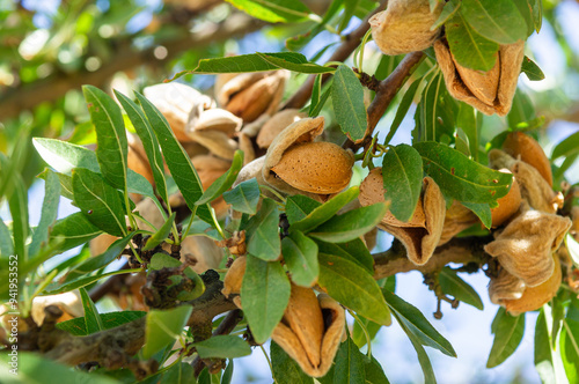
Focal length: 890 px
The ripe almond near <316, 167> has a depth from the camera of 34.0 cm.
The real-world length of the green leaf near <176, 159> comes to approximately 5.8 cm.
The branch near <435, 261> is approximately 1.1 cm in width.
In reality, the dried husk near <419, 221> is 2.5 cm wide.
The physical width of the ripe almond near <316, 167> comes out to 1.9 cm.
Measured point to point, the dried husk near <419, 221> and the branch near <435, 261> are 8.0 cm apart.
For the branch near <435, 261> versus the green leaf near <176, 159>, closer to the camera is the green leaf.
